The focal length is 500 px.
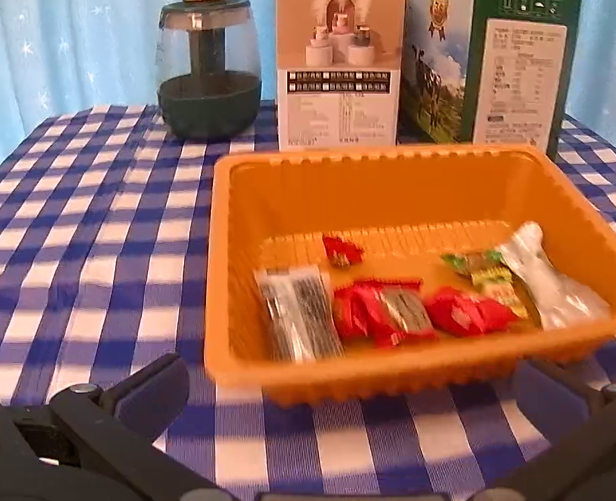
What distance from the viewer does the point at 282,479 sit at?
0.758 feet

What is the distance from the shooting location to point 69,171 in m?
0.512

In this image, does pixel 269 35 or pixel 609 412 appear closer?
pixel 609 412

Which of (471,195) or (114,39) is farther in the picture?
(114,39)

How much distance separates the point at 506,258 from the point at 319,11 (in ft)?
1.017

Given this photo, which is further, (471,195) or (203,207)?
(203,207)

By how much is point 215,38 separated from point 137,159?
16.4cm

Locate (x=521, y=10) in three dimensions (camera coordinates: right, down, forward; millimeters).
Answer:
(200, -230, 407)

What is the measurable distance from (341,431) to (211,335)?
88 millimetres

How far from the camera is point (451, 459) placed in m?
0.237

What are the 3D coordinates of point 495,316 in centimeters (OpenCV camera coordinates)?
(11.7, 4.2, 29.8)

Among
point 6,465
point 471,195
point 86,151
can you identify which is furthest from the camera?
point 86,151

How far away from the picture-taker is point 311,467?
237mm

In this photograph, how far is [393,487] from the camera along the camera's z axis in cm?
22.6

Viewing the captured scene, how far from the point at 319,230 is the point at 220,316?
18.3 cm

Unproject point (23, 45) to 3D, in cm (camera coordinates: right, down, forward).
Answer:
(-57.6, -39.7, 82.0)

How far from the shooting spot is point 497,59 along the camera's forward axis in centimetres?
43.3

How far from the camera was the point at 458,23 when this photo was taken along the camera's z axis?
1.415 feet

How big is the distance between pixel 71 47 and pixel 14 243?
63.2 centimetres

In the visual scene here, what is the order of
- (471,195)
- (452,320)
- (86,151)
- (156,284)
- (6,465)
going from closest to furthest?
(6,465), (452,320), (156,284), (471,195), (86,151)

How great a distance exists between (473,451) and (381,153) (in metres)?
0.237

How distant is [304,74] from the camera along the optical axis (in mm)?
510

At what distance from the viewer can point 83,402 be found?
86 millimetres
